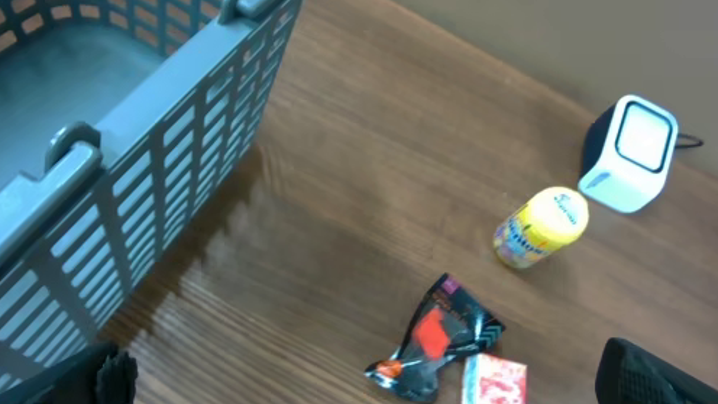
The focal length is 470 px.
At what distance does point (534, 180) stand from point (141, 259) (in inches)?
18.53

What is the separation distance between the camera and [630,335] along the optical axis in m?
0.523

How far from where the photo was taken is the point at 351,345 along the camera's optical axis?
1.420 feet

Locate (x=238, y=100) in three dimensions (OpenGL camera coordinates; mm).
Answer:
(-82, 69, -319)

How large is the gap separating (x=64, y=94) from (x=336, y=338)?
1.116 ft

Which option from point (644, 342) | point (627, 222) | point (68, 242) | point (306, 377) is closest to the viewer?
point (68, 242)

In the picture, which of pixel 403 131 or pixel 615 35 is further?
pixel 615 35

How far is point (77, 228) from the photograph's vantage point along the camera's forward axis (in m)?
0.205

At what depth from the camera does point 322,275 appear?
0.458 meters

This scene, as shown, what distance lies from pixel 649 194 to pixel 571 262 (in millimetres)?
140

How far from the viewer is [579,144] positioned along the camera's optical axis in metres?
0.660

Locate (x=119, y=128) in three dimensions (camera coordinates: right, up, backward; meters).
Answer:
(-0.085, 0.026, -0.167)

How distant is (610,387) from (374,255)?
39.6 cm

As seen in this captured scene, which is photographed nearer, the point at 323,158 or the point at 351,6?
the point at 323,158

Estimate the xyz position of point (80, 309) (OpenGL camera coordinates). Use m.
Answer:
(-0.163, -0.063, -0.274)

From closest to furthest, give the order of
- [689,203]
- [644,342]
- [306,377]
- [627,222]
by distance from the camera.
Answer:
[306,377] → [644,342] → [627,222] → [689,203]

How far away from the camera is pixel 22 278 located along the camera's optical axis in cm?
18.6

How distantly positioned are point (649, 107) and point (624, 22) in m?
0.119

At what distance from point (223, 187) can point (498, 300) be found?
1.018 ft

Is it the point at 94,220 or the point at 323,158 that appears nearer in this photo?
the point at 94,220

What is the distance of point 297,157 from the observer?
51.8cm

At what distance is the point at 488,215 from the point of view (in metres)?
0.552

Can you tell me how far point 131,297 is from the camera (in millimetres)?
401
